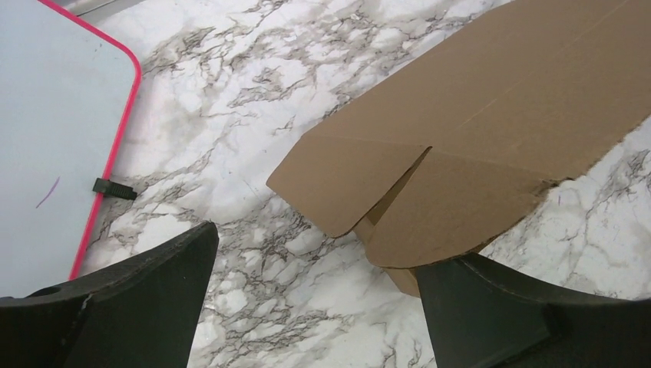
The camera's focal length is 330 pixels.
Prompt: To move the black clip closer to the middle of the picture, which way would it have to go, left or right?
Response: right

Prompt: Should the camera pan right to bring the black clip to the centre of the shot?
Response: no

